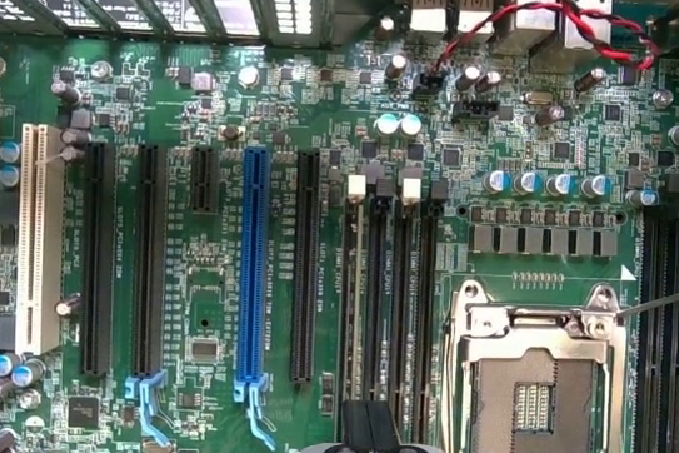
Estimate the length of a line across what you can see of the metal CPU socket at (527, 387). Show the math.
Actual size: about 7.7 cm
Edges: (444, 385), (624, 390)
Size in pixels = sqrt((624 - 444)^2 + (390 - 385)^2) = 180 px
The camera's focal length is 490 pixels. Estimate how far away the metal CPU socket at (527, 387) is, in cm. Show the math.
Depth = focal length * actual size / size in pixels = 490 * 7.7 / 180 = 21.0 cm
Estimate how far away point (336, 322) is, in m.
0.200
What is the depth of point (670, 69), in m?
0.204
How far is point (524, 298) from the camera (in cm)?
20.3
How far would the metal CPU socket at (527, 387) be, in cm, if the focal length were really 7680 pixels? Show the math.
Depth = focal length * actual size / size in pixels = 7680 * 7.7 / 180 = 328.5 cm
